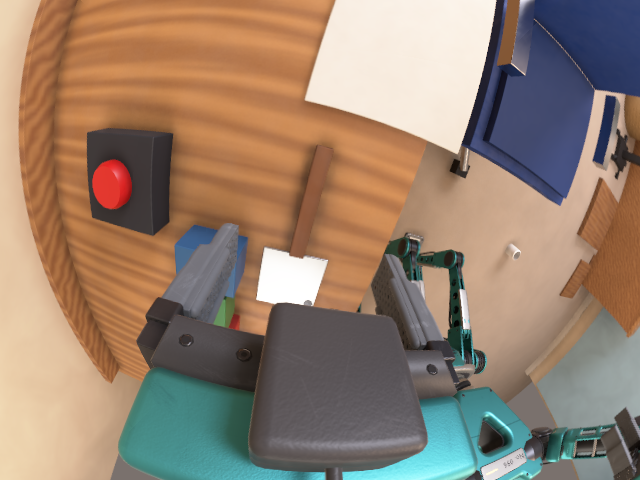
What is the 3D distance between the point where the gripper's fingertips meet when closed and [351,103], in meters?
0.210

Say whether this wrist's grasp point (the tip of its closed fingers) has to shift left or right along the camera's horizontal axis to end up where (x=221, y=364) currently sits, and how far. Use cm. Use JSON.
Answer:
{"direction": "left", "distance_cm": 2.0}

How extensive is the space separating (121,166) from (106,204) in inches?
2.30

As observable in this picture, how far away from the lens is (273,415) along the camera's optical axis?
3.1cm

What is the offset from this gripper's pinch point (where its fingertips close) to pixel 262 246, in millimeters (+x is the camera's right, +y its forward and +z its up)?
(-79, 199, 2)

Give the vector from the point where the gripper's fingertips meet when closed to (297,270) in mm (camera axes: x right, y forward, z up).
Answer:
(-28, 215, -36)

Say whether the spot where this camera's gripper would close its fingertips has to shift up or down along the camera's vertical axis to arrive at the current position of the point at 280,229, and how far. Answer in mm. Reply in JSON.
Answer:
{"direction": "up", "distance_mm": 26}

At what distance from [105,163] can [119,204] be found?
60mm

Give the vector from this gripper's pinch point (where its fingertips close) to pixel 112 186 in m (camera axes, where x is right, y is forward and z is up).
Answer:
(-0.263, 0.073, 0.081)

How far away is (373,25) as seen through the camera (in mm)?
211

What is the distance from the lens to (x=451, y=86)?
0.244 m

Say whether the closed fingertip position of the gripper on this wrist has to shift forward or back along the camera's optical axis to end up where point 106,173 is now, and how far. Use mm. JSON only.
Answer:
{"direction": "forward", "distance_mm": 64}

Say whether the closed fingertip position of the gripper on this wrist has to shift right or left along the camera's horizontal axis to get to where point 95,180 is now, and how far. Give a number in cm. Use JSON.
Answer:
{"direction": "left", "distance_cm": 29.8}

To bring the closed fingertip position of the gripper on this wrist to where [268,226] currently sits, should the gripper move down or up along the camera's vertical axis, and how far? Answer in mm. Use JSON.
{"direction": "up", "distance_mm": 31}

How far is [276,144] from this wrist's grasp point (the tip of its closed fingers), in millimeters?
192

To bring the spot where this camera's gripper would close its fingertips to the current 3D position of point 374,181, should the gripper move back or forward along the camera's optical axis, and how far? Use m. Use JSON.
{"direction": "forward", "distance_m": 0.155}

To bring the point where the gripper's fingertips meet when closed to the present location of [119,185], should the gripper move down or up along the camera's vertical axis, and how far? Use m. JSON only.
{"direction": "up", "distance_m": 0.081}

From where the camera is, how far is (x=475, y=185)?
1.085 m

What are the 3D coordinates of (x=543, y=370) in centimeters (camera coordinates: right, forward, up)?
(311.6, 200.2, -181.9)

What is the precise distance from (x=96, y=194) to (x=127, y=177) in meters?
0.062
